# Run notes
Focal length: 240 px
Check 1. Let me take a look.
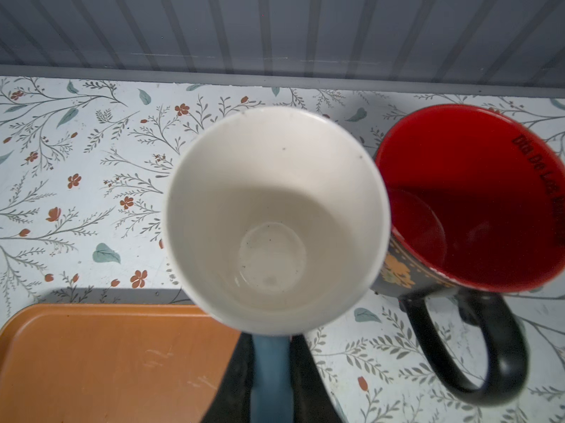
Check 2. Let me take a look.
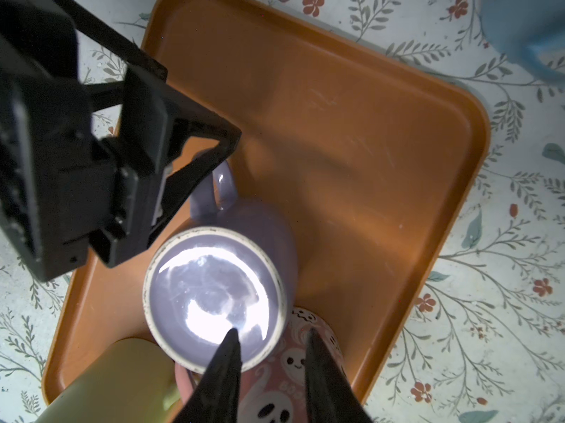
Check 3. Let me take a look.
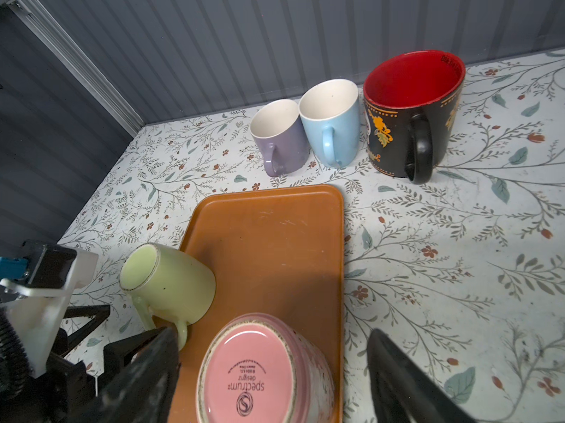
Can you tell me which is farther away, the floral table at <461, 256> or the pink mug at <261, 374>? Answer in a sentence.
The floral table lies farther out.
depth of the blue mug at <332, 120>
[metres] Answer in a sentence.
It's about 0.304 m away.
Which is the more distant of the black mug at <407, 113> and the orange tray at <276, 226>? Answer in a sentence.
I think the orange tray.
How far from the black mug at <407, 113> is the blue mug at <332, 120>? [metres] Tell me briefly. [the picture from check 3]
Straight line: 0.085 m.
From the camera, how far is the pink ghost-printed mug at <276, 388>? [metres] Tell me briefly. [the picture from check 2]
About 0.127 m from the camera.
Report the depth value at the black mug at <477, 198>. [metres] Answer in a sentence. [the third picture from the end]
It's about 0.185 m away.
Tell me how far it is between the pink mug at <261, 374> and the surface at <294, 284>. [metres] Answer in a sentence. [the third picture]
I get 0.149 m.
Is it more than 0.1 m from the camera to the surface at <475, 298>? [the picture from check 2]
yes
